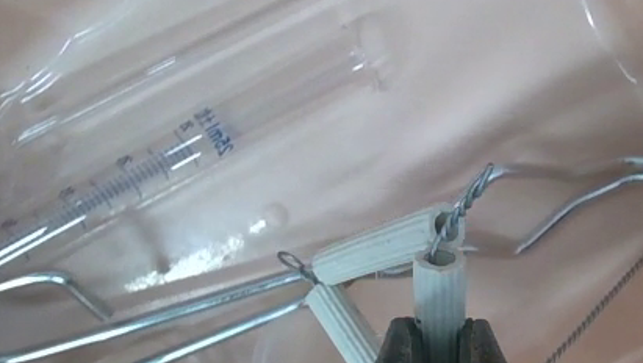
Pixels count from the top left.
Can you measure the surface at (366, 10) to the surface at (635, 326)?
Straight line: 13.5 centimetres.

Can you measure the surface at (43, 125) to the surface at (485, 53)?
Straight line: 13.5 centimetres.

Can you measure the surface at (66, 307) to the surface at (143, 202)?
Straight line: 4.3 centimetres.

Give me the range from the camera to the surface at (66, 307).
About 23.3 centimetres from the camera.

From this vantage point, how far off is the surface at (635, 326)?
I'd estimate 21.3 centimetres.

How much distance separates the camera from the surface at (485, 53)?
It's about 20.6 centimetres away.

